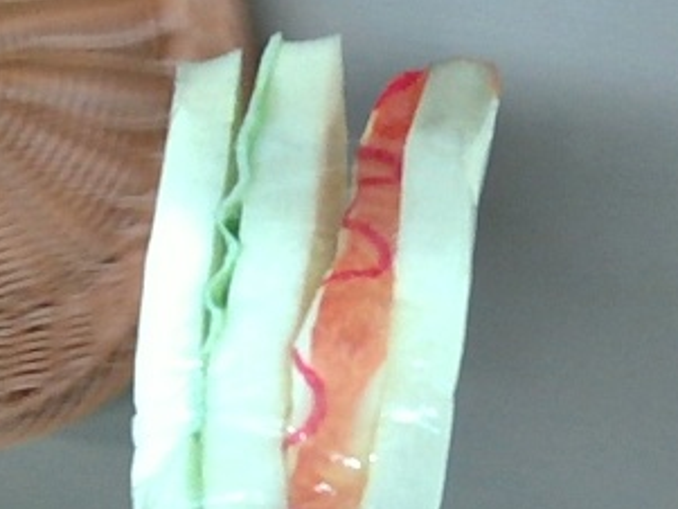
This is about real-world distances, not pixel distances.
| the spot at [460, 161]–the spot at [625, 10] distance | 19.7 cm. |
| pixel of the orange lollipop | Not in the image. |
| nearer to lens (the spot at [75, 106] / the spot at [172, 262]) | The spot at [172, 262]. |
